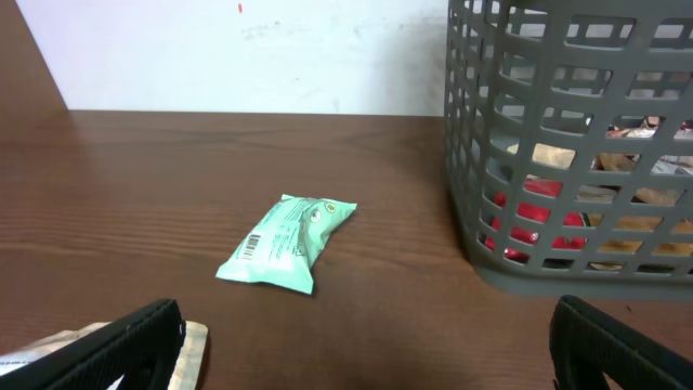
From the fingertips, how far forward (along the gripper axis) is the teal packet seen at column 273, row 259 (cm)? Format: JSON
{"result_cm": 16.7}
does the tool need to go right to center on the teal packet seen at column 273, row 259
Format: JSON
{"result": false}
